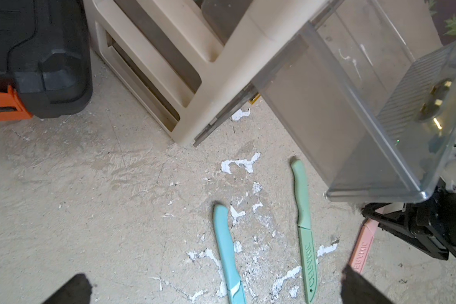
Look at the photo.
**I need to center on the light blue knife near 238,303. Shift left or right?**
I'd say right.

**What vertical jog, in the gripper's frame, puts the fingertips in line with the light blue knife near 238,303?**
It's 19.6 centimeters down in the gripper's frame.

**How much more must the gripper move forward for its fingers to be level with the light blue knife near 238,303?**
About 12.1 centimeters, forward only.

